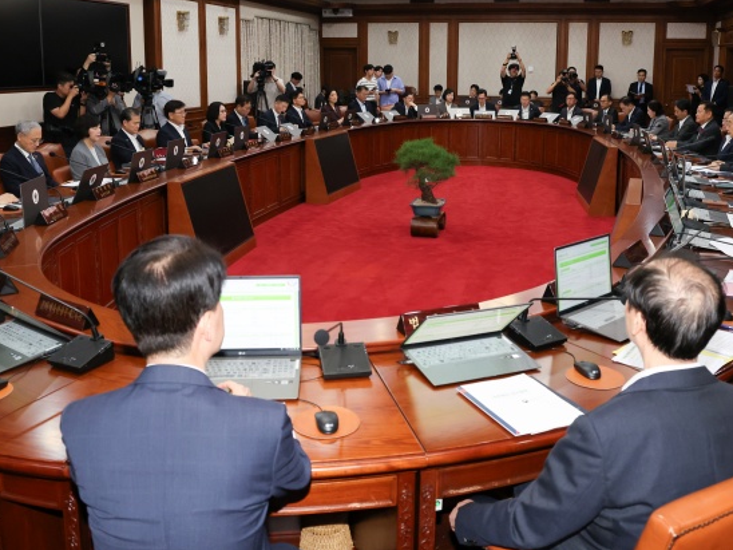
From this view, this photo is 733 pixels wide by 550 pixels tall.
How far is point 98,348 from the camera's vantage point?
2.45 m

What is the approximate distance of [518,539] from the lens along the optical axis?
5.20ft

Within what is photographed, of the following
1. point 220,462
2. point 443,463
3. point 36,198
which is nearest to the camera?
point 220,462

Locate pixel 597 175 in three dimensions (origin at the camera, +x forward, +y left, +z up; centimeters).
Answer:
(807, -234, 100)

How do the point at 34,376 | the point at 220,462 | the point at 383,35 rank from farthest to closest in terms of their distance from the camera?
the point at 383,35, the point at 34,376, the point at 220,462

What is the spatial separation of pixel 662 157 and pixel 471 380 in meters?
5.24

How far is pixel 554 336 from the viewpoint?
255 centimetres

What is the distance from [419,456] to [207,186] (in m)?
4.43

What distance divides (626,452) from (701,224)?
10.1 ft

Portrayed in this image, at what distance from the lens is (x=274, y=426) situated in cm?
143

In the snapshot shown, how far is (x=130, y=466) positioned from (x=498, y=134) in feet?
34.3

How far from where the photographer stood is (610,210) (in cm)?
787

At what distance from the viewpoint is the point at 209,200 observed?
19.7ft

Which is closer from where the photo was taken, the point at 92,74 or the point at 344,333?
the point at 344,333

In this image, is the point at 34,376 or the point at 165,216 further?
the point at 165,216

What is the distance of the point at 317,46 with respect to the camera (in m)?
15.8

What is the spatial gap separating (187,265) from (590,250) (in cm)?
176

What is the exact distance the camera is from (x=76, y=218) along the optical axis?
449cm

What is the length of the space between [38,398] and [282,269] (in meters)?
3.85

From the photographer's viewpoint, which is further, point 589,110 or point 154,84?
point 589,110

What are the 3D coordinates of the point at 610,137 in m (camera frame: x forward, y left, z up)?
(8.93, -2.74, 1.55)

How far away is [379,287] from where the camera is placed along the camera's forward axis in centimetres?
563

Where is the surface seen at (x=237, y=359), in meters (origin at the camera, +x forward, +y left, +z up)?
(2.44, 0.39, -0.25)
